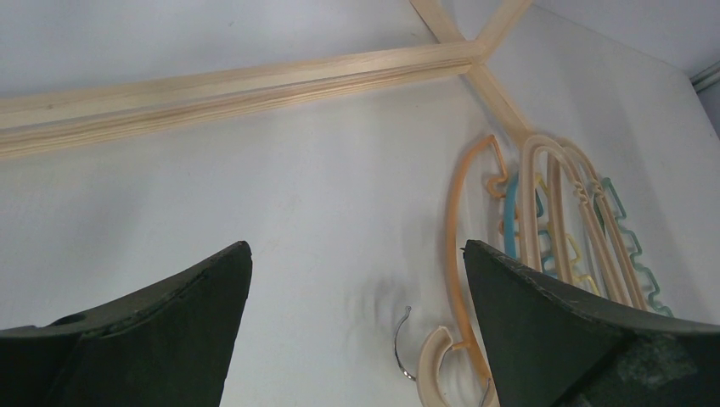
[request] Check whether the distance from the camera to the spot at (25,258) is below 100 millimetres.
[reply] nope
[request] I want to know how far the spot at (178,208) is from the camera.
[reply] 27.3 centimetres
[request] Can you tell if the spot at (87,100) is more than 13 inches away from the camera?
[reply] nope
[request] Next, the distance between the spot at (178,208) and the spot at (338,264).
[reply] 13.0 centimetres
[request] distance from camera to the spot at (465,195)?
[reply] 38.6 centimetres
